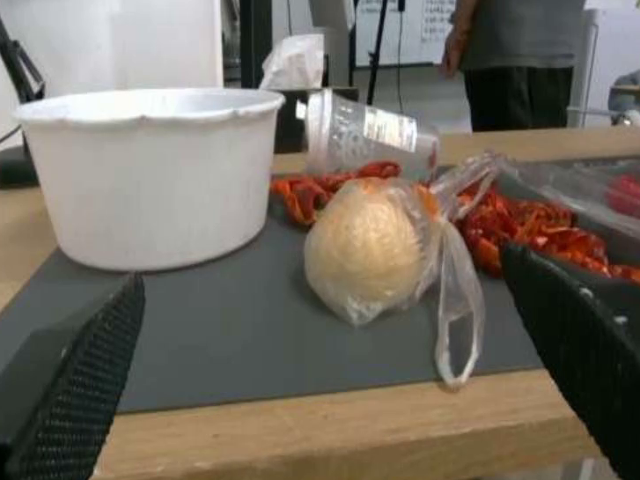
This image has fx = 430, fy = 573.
what is distance of the bowl @ (151, 177) to the camera
Report lengths in inches. 11.3 inches
The spot at pixel (197, 303) or the spot at pixel (604, 42): which one is nearer the camera? the spot at pixel (197, 303)
The spot at pixel (371, 439) further away than the spot at pixel (431, 17)? no
Looking at this photo, what's the depth of the spot at pixel (447, 259) in inches? 11.3 inches
Estimate depth: the spot at pixel (243, 200). Report lengths in inches. 13.5 inches
Where along the depth axis is the spot at pixel (613, 245), counting from the camera in inches? 13.0 inches
